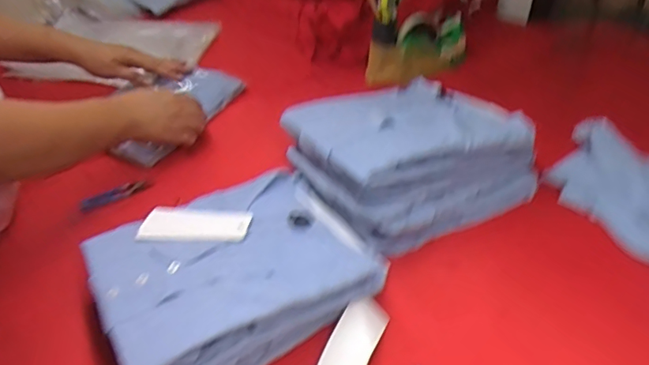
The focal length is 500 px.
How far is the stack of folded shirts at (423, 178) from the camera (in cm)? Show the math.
Endpoints: (286, 157), (533, 157)
True size ≈ 32.7 cm
Size in pixels = 533 − 286 = 247 px
Distance = focal length × true size / size in pixels = 500 × 32.7 / 247 = 66.2 cm
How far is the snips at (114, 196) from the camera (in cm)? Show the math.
Endpoints: (79, 208), (149, 182)
True size ≈ 10.7 cm
Size in pixels = √((149 − 79)² + (208 − 182)²) = 75 px
Distance = focal length × true size / size in pixels = 500 × 10.7 / 75 = 71.3 cm
